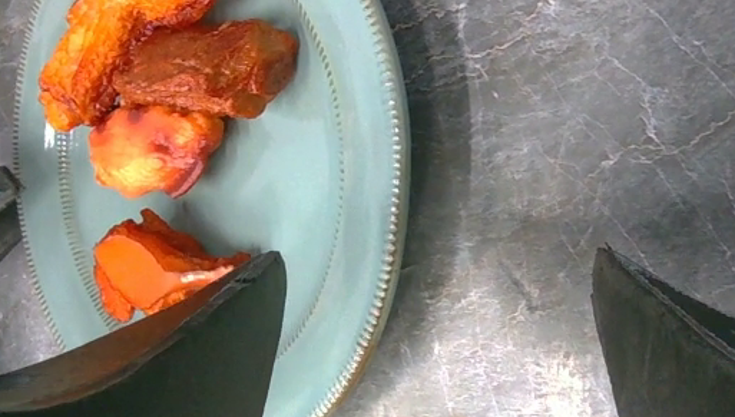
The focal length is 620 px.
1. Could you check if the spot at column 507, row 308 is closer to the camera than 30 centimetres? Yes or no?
Yes.
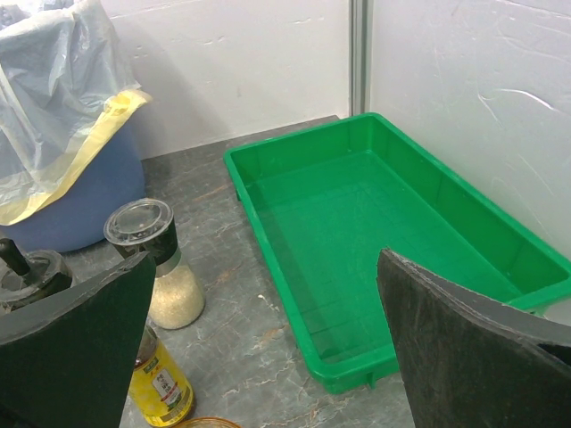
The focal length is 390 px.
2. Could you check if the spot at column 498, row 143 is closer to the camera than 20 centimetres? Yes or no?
No.
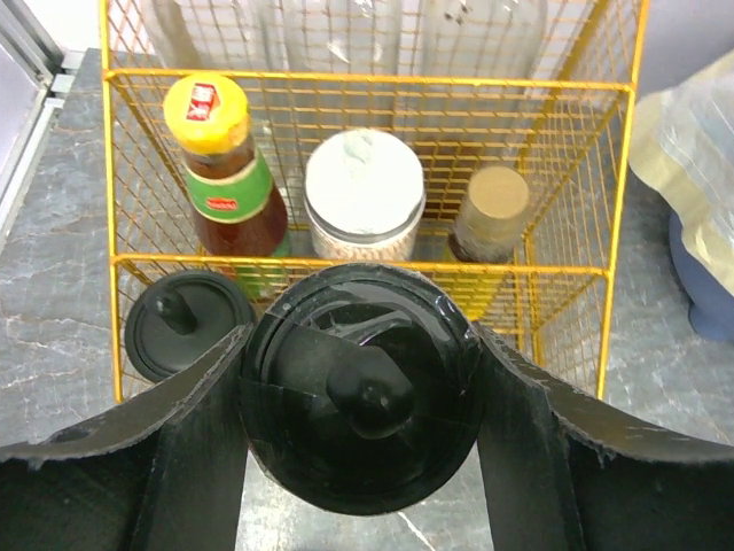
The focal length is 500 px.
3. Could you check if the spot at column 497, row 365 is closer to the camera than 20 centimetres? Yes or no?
Yes.
